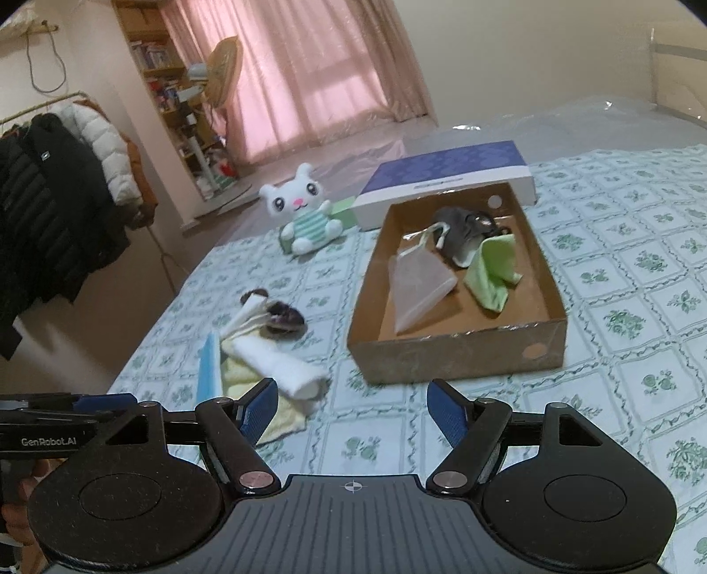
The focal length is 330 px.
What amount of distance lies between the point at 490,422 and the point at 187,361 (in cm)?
55.2

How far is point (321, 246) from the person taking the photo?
2.232 ft

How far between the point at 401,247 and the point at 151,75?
7.179 feet

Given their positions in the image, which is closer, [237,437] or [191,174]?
[237,437]

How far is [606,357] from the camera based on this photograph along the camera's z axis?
0.831ft

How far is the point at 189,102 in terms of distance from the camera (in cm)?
141.9

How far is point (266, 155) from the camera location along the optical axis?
2.131 meters

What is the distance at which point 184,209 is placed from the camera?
5.621 feet

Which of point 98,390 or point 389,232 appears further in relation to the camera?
point 98,390

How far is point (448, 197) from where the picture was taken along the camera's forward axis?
1.730 feet

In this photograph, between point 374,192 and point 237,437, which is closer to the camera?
point 237,437

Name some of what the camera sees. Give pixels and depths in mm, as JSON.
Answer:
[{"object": "green cloth", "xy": [495, 273], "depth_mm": 375}, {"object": "white rolled cloth", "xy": [283, 367], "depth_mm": 354}, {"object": "grey cloth", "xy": [464, 229], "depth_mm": 440}, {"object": "translucent pouch", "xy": [417, 287], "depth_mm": 413}, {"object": "white bunny plush", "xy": [305, 211], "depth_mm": 643}, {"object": "brown cardboard box", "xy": [455, 353], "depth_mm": 295}]

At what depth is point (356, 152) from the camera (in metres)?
1.289

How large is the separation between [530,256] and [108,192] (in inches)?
49.18

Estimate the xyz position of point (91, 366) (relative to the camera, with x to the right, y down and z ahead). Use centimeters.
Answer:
(-120.7, 28.2, 117.3)

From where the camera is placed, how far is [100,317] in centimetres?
124.2

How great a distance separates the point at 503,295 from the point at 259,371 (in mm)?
302

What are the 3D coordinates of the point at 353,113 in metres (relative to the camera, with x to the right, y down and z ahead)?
(0.014, -1.239, 1.888)
